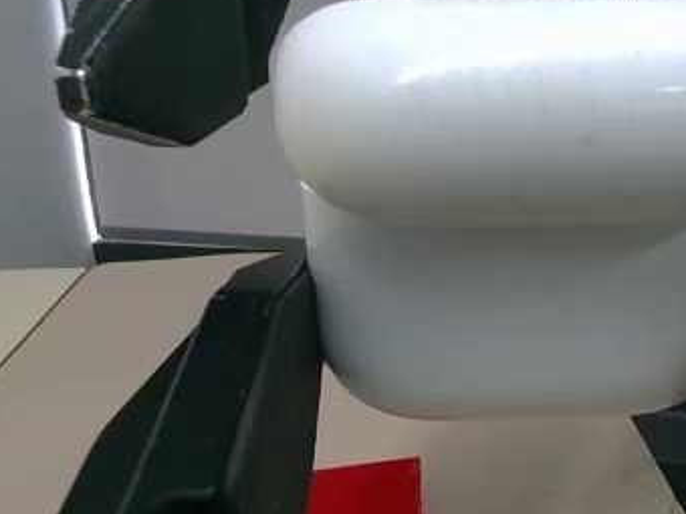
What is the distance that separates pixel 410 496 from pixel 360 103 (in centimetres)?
30.1

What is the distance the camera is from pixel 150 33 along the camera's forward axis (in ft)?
0.310

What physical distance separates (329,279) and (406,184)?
0.022 m

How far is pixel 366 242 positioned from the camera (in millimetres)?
85

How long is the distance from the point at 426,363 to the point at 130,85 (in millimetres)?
46

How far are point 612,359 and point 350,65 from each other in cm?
4.4

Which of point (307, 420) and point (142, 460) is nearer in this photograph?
point (142, 460)

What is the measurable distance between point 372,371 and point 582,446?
32.1 cm

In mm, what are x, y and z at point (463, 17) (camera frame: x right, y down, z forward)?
(11, -22, 71)

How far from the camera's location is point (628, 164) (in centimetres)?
6.8

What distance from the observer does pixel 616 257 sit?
0.082 metres

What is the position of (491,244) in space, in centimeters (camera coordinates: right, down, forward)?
(1.6, -0.1, 8.3)

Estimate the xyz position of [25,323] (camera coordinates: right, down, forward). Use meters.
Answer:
(-0.224, 0.047, 0.600)

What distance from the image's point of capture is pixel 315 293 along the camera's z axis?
9.4 cm

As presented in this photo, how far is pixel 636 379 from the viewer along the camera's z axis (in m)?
0.087

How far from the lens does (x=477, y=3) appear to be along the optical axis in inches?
2.88

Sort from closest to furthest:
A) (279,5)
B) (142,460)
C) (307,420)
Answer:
1. (142,460)
2. (307,420)
3. (279,5)

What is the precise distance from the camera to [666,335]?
0.085 metres

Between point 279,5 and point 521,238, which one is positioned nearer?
point 521,238

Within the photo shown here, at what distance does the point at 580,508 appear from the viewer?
1.118 ft

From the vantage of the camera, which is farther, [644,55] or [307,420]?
[307,420]

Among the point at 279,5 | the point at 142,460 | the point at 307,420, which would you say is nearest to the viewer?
the point at 142,460
